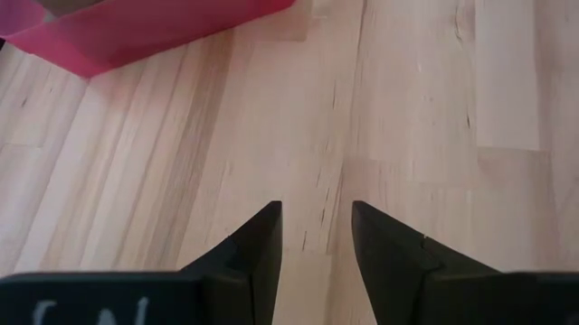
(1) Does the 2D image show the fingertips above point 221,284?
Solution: Yes.
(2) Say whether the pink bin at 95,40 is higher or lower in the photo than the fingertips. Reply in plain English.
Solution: In the photo, the pink bin at 95,40 appears higher than the fingertips.
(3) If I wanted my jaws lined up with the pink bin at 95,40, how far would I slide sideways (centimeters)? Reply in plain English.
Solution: 18.2 cm to the left to line up with the pink bin at 95,40.
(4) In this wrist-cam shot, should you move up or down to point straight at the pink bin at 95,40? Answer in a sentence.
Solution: Move up in the image.
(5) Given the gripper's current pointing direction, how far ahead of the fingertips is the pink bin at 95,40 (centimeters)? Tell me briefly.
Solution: 17.8 cm ahead.
